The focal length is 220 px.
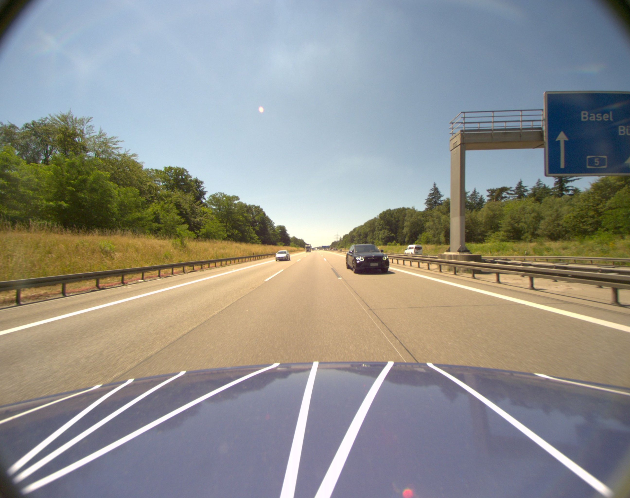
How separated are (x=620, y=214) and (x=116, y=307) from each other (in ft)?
151

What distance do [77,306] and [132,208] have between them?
25.1 m

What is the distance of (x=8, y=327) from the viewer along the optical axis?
5.44m

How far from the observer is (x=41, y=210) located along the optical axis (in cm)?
1748

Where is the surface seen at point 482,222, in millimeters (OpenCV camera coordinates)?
(48640, -8380, 64734)

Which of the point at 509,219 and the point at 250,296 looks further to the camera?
the point at 509,219

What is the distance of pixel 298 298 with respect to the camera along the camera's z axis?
24.7 feet

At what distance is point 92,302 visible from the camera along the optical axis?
8.08m

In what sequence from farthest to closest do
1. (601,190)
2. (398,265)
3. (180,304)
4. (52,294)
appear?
(601,190), (398,265), (52,294), (180,304)

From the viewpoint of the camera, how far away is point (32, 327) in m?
5.41

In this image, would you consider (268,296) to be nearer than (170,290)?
Yes

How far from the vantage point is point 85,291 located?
975cm

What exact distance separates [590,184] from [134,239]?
5637cm

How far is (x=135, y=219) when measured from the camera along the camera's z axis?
86.6 feet

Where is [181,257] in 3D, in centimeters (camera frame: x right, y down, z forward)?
(-1217, 53, 2006)

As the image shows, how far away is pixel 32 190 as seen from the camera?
19893 mm

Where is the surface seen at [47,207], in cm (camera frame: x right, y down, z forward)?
(-2011, -331, 1655)

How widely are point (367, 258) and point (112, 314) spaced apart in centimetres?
1373

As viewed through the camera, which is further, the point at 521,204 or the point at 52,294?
the point at 521,204

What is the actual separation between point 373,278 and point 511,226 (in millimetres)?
64655

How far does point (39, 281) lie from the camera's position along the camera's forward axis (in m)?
7.88

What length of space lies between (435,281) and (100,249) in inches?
751

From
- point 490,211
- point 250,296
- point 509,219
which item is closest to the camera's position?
point 250,296
